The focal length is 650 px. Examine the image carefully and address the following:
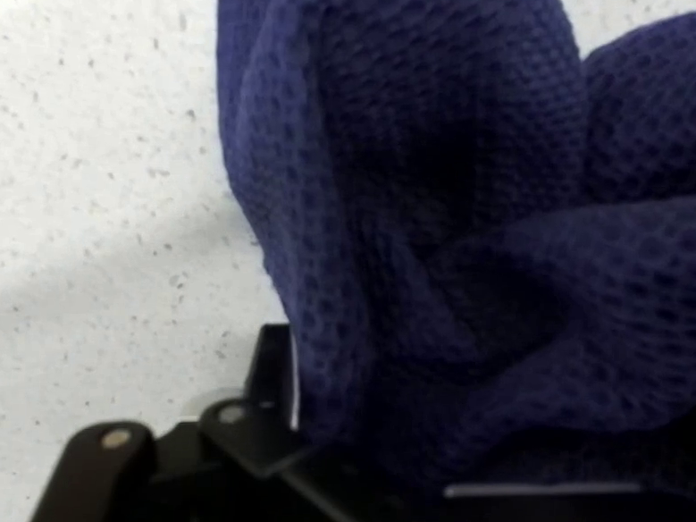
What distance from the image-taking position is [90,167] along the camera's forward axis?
20.9 cm

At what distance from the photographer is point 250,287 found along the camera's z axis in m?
0.21

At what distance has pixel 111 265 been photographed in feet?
0.72

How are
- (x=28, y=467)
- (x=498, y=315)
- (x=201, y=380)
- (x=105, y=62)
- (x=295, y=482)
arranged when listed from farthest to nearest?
(x=28, y=467)
(x=201, y=380)
(x=105, y=62)
(x=498, y=315)
(x=295, y=482)

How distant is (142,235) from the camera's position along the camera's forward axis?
213 mm

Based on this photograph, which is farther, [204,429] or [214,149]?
[214,149]

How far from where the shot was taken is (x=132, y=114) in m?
0.20

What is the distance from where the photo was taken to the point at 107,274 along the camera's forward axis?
0.726 feet

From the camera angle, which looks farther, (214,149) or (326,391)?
(214,149)

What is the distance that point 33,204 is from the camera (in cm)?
21.8

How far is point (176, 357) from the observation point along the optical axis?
0.23m

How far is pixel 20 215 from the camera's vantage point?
221 mm

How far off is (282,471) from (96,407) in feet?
0.56

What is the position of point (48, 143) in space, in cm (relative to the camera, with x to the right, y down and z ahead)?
(-9.6, -3.8, 20.9)

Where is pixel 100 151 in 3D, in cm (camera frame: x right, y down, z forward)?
(-7.8, -3.4, 20.6)

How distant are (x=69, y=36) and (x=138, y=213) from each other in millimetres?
56

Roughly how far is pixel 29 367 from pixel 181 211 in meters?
0.09

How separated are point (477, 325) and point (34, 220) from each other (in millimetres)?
158

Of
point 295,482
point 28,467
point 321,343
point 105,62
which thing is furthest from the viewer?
point 28,467

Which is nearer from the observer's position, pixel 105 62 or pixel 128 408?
pixel 105 62

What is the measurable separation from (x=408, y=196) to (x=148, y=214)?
10.0 cm

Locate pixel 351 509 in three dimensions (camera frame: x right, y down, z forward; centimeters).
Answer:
(0.0, 3.2, 8.3)

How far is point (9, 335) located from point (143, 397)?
5.5 cm
